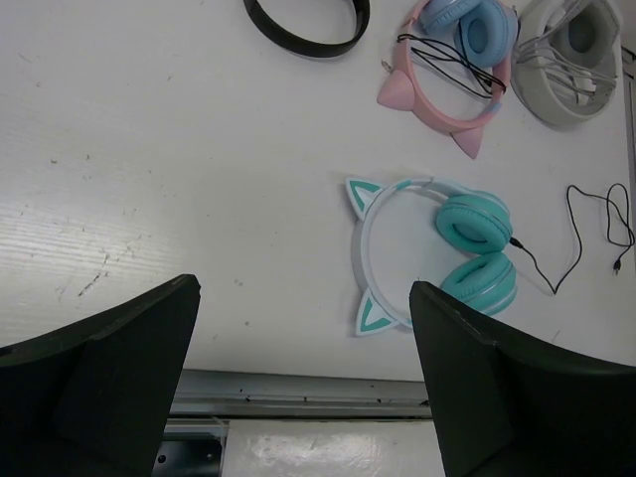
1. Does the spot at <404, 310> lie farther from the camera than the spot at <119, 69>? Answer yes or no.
Yes
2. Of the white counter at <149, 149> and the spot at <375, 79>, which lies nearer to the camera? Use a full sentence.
In this photo, of the white counter at <149, 149> and the spot at <375, 79>, the one closer to the camera is the white counter at <149, 149>.
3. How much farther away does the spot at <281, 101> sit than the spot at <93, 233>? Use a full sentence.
The camera's distance to the spot at <281, 101> is greater than its distance to the spot at <93, 233> by 0.096 m.
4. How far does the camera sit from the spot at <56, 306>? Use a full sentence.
From the lens, the spot at <56, 306> is about 0.315 m away.
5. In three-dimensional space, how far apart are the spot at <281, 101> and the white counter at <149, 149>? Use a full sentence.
A string stretched from the spot at <281, 101> to the white counter at <149, 149> would measure 0.151 m.
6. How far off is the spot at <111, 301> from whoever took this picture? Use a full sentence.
Looking through the camera, the spot at <111, 301> is about 0.332 m away.
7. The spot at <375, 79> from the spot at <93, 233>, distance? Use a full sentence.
The spot at <93, 233> lies at a distance from the spot at <375, 79> of about 0.366 m.
